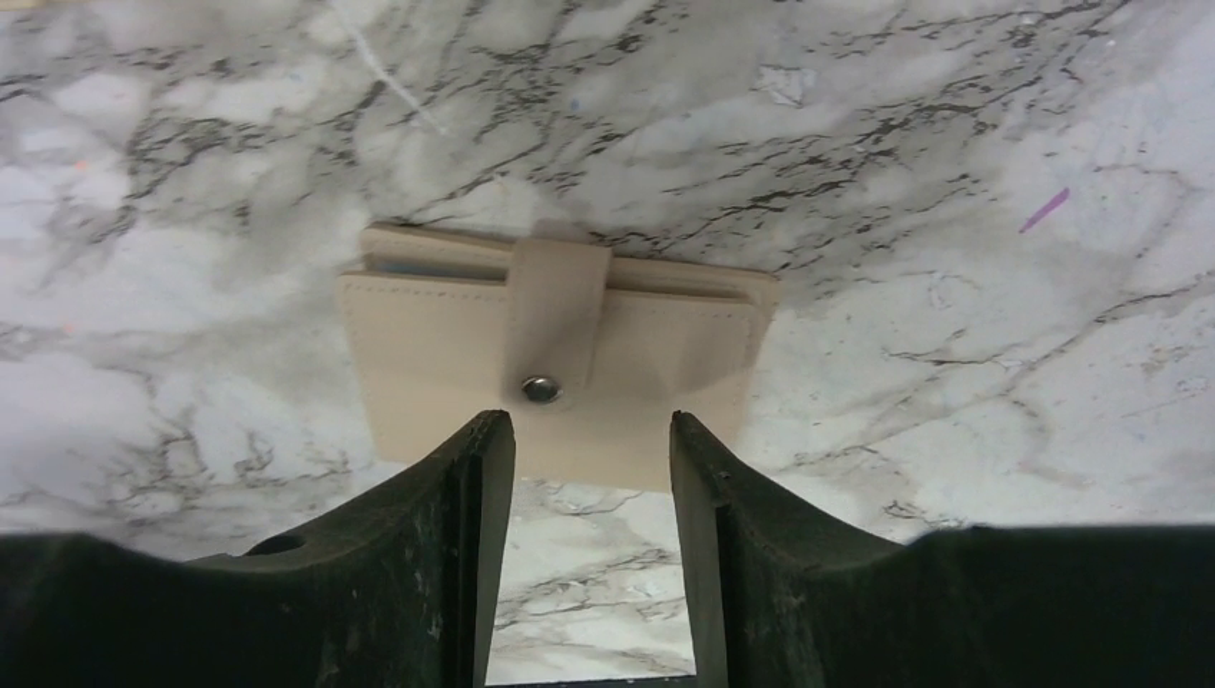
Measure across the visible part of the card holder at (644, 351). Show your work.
True span ≈ 10.8 cm
Opposite edges: (350, 338), (747, 382)
Apparent span = √((747 − 350)² + (382 − 338)²) = 399 px
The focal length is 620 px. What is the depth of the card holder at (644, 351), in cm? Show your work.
Depth = focal length × true span / apparent span = 620 × 10.8 / 399 = 16.8 cm
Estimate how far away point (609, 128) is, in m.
0.131
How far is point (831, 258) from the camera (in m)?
0.148
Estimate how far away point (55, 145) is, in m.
0.145
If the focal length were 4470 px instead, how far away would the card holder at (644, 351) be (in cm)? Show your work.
Depth = focal length × true span / apparent span = 4470 × 10.8 / 399 = 121.0 cm
